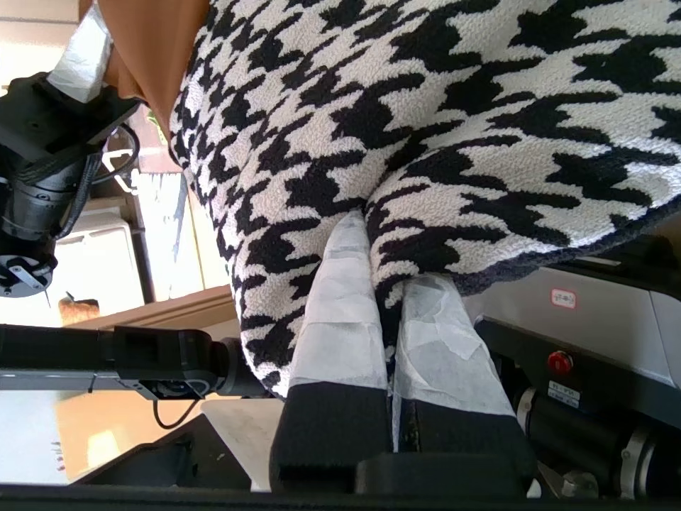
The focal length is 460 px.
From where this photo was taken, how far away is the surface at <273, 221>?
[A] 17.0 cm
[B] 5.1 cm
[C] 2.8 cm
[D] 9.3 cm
[A] 17.0 cm
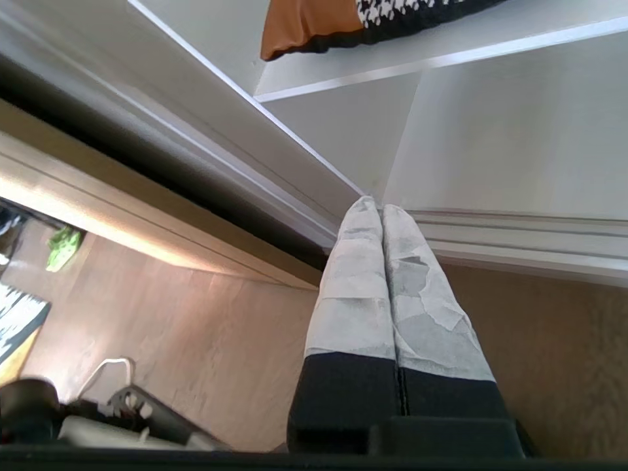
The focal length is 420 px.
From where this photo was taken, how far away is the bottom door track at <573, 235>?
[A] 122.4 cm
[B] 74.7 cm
[B] 74.7 cm
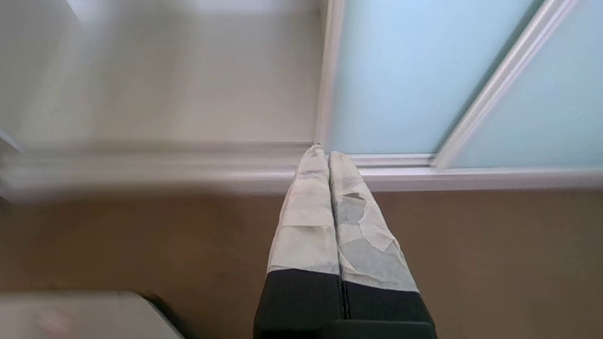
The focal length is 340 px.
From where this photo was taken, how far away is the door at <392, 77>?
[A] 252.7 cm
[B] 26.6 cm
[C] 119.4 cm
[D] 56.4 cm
[D] 56.4 cm
